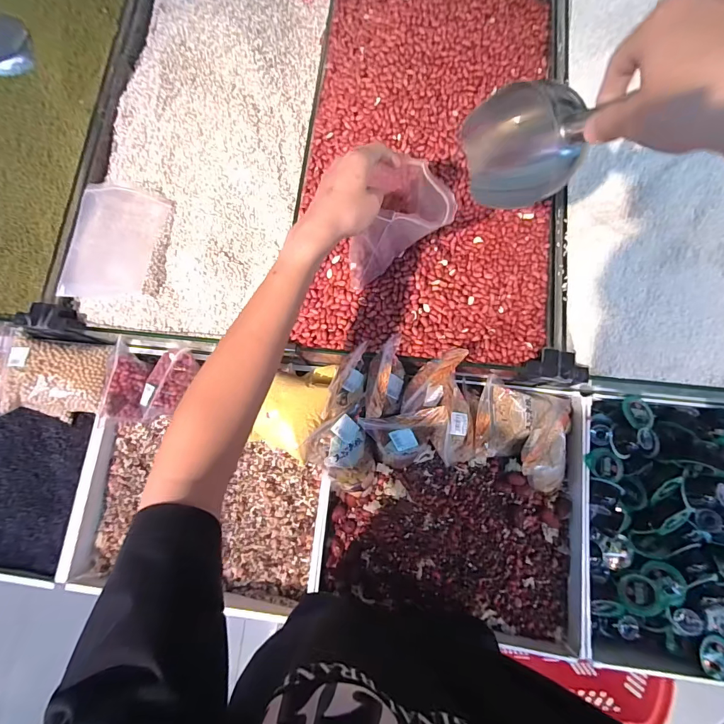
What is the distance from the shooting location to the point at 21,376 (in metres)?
0.632

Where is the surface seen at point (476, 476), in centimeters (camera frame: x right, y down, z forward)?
(19.5, 19.5, 65.3)

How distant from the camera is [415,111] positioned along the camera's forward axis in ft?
2.064

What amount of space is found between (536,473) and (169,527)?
1.702 feet

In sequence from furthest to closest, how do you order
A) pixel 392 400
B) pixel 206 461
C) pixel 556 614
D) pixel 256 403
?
pixel 556 614 → pixel 392 400 → pixel 256 403 → pixel 206 461

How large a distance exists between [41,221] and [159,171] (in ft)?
0.766

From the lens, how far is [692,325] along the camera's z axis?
0.546 m

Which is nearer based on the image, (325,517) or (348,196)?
(348,196)

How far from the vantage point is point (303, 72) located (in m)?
0.730

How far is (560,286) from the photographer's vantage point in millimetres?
589

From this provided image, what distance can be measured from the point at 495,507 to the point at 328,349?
0.388 m

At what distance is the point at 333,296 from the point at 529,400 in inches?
13.80

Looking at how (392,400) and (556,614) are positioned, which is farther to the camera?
(556,614)

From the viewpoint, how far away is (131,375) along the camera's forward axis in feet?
2.162

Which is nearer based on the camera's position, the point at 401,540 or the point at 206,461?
the point at 206,461

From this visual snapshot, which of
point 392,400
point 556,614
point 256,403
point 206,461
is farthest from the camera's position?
point 556,614

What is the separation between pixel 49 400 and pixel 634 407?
3.167 ft

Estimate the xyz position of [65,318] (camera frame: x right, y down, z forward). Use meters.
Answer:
(-0.499, -0.074, 0.647)

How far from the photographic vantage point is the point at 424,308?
1.934 feet

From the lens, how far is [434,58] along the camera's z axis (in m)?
0.640

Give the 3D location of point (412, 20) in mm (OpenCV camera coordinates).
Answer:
(85, -571, 643)

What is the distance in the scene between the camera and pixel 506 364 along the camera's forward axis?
0.584 meters

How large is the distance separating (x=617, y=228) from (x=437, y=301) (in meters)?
0.292
